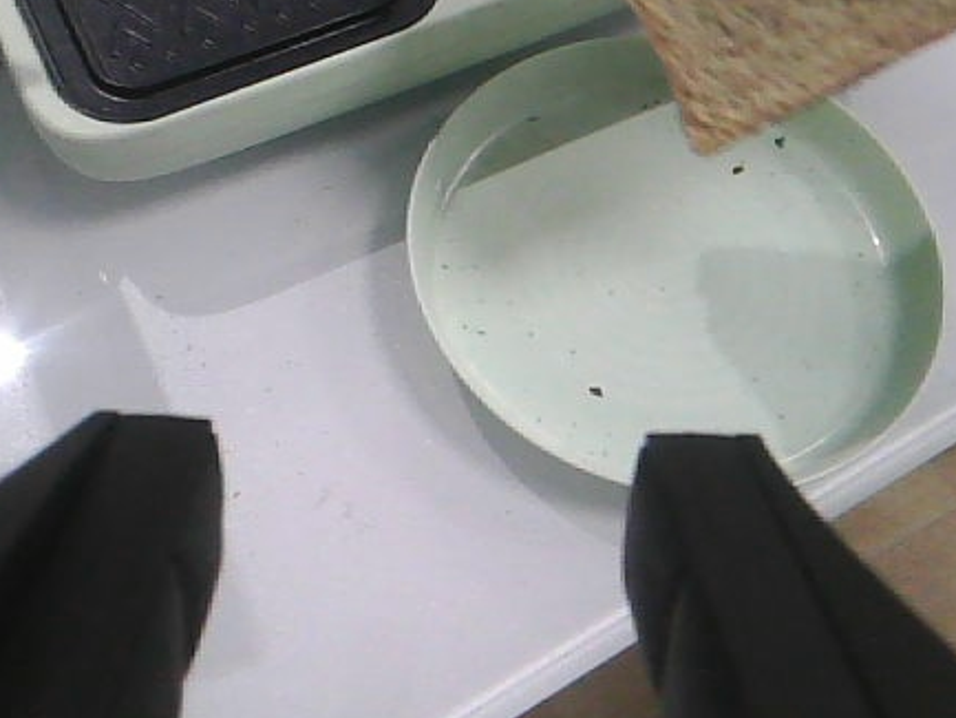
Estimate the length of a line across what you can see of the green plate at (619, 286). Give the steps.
Actual span ≈ 18.3 cm
Edges: (415, 185), (928, 364)
Span in the image = √((928 − 415)² + (364 − 185)²) = 543 px
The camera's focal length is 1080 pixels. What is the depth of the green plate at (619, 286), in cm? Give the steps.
Depth = focal length × actual span / span in the image = 1080 × 18.3 / 543 = 36.4 cm
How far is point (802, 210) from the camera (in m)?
0.407
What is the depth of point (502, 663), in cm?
32.3
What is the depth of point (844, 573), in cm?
8.8
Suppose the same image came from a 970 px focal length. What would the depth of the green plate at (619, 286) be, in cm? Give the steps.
Depth = focal length × actual span / span in the image = 970 × 18.3 / 543 = 32.7 cm
